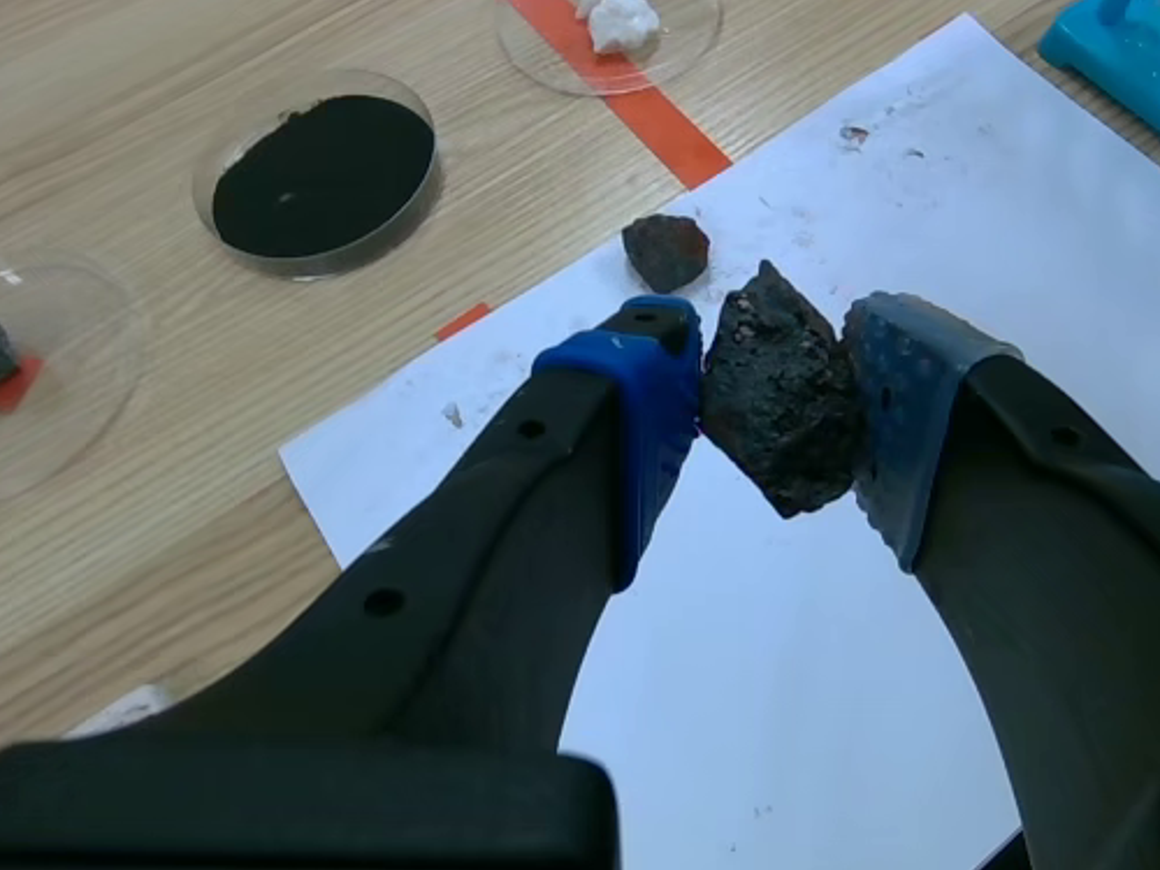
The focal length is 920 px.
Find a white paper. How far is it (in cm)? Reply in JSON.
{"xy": [780, 711], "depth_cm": 24.1}
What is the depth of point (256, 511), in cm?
27.6
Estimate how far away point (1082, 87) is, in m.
0.34
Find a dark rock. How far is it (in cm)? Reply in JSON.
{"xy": [780, 402], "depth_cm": 13.2}
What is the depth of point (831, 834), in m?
0.23
